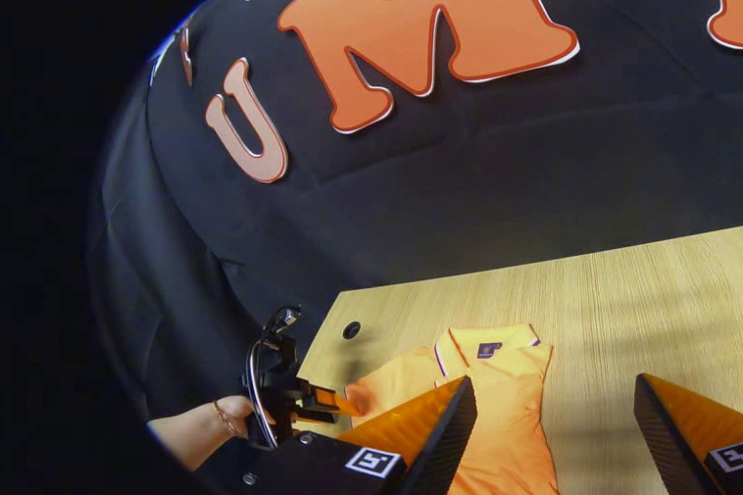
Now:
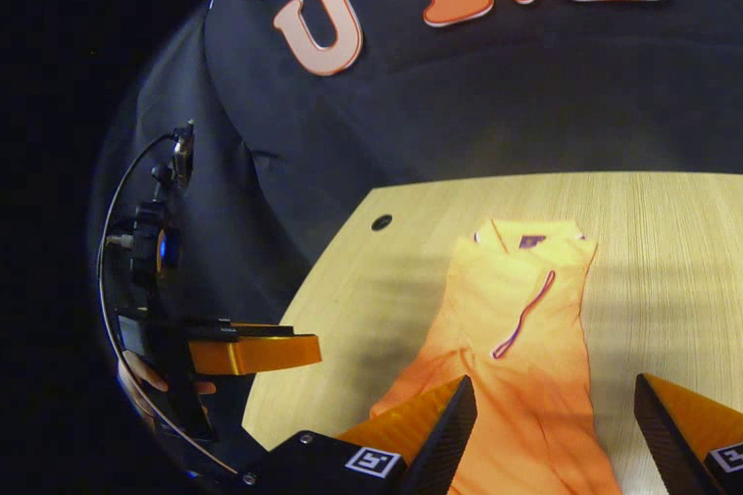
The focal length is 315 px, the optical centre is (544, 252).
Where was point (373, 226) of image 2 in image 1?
[344, 335]
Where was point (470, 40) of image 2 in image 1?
[384, 146]
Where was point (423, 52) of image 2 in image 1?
[344, 161]
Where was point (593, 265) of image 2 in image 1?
[550, 365]
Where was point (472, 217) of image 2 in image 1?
[434, 319]
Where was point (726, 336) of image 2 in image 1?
hidden
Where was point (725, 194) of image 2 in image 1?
[685, 260]
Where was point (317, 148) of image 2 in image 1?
[278, 254]
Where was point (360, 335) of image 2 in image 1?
hidden
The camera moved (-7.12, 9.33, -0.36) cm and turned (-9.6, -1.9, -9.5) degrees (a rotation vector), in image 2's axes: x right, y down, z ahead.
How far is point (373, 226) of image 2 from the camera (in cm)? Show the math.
Same point in image 1: (344, 335)
Lens distortion: too large to triangulate
Estimated depth: about 64.2 cm
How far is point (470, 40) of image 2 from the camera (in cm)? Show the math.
Same point in image 1: (384, 146)
Lens distortion: too large to triangulate
Estimated depth: about 37.6 cm
